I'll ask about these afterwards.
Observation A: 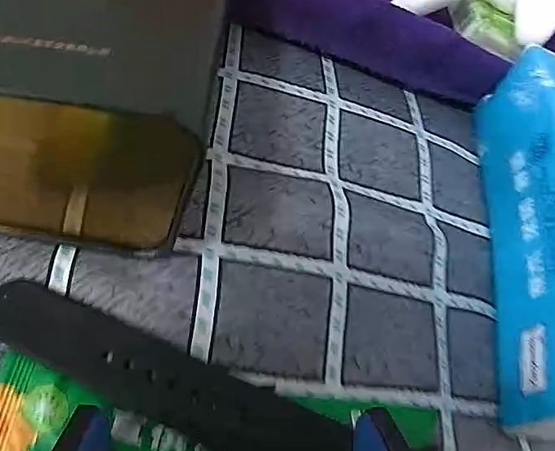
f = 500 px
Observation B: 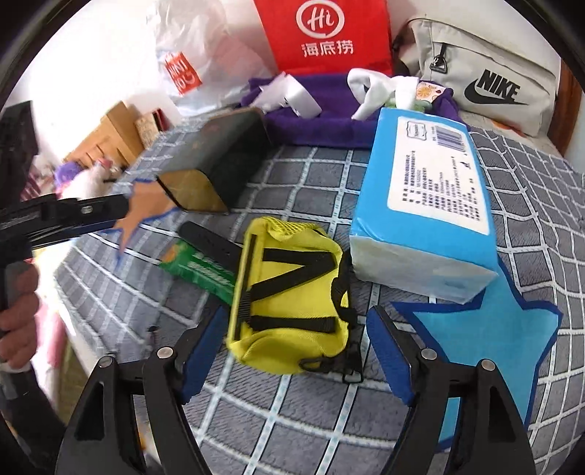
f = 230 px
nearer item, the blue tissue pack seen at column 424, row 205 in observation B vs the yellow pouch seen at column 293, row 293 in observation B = the blue tissue pack
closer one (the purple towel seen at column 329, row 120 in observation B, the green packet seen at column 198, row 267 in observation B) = the green packet
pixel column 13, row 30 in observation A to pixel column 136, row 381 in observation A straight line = 0.088m
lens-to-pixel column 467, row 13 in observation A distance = 0.257m
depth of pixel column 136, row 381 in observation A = 0.116m
